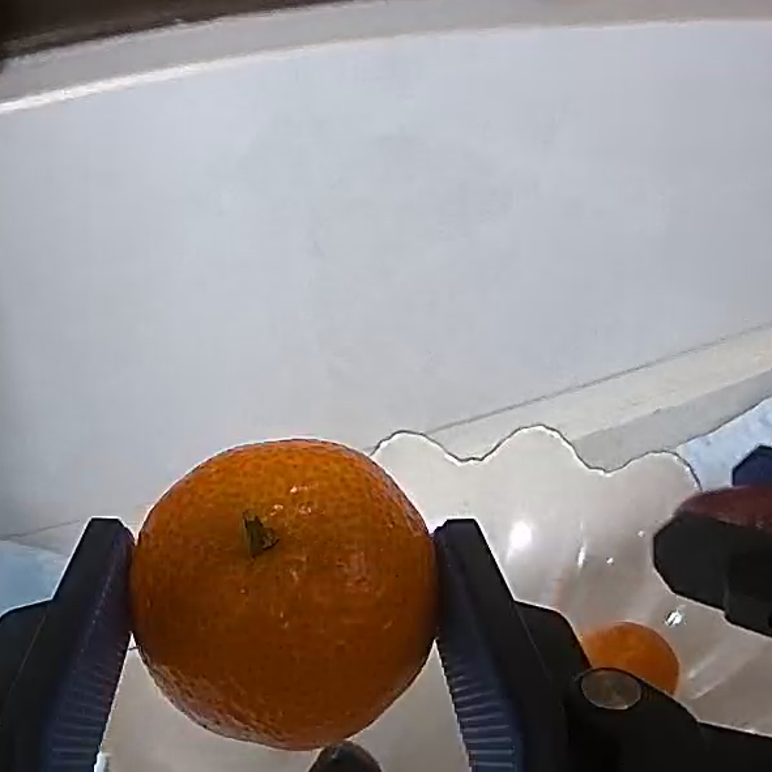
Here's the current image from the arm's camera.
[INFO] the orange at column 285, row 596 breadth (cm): 4
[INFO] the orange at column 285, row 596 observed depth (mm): 95
